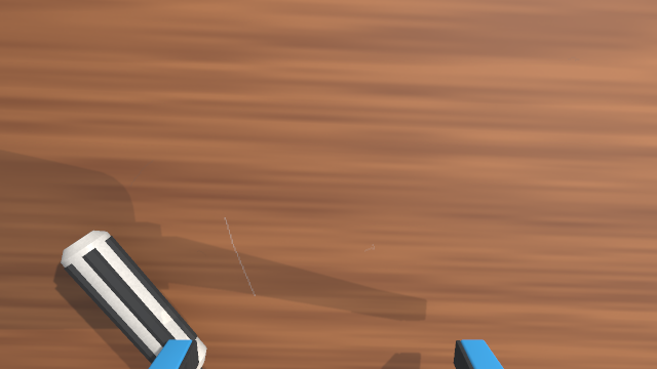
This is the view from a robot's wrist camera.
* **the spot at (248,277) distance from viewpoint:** 14.6 cm
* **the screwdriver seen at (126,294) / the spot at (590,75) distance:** 17.3 cm
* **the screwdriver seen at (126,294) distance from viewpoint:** 12.9 cm
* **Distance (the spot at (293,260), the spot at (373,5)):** 9.3 cm
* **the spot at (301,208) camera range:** 13.9 cm
